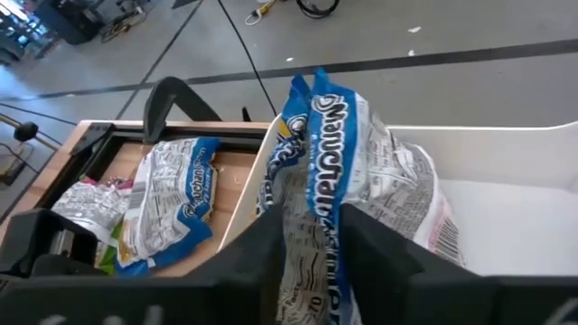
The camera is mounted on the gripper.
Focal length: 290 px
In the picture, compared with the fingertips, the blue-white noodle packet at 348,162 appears higher.
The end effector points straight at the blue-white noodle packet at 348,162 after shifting 13 mm right and 17 mm up.
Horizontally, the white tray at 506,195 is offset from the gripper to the right.
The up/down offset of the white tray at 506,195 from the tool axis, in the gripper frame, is 29 mm down.
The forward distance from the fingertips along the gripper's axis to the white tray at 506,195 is 73 mm.
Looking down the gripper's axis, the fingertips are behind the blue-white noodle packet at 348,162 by 8 mm.
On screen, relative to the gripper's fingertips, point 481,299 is lower.
